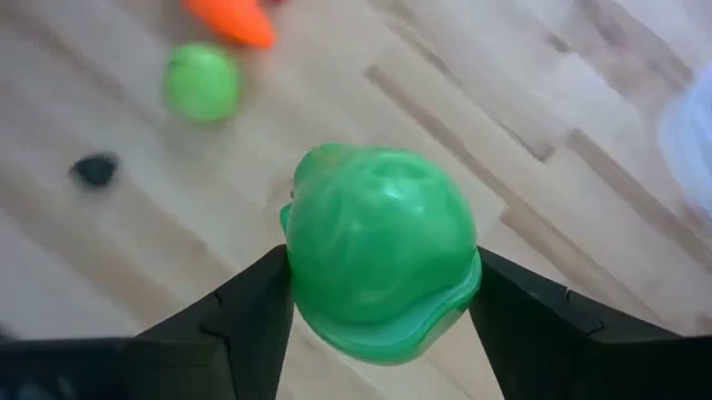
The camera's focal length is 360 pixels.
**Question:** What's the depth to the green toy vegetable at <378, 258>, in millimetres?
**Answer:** 80

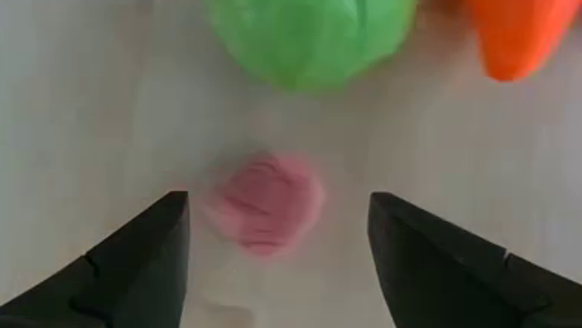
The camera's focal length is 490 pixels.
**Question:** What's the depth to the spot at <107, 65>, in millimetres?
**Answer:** 135

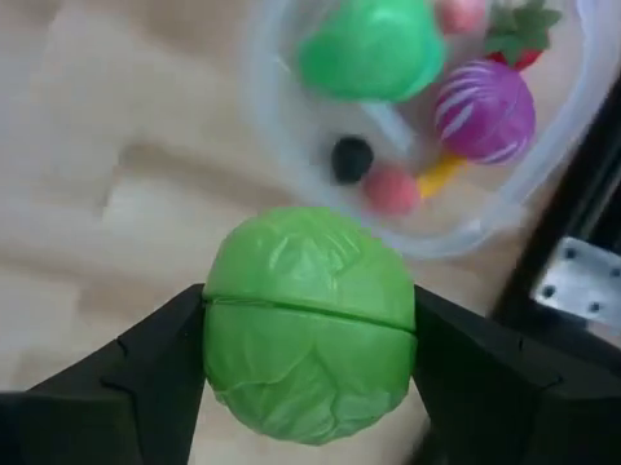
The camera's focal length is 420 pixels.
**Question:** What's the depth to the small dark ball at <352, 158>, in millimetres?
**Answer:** 242

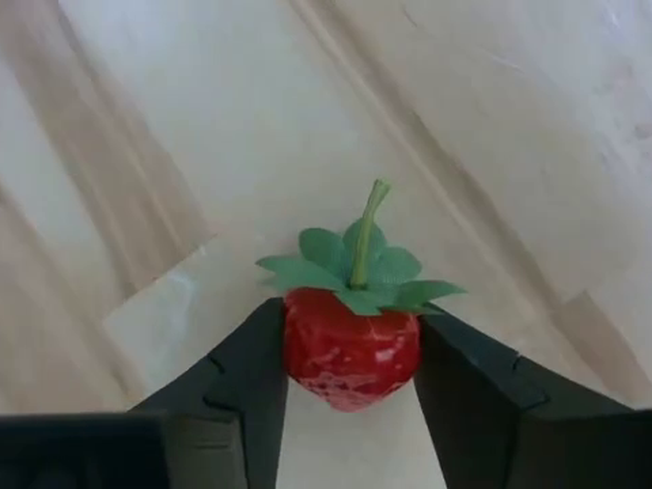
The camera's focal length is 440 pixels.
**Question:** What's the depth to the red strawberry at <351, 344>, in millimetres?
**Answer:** 84

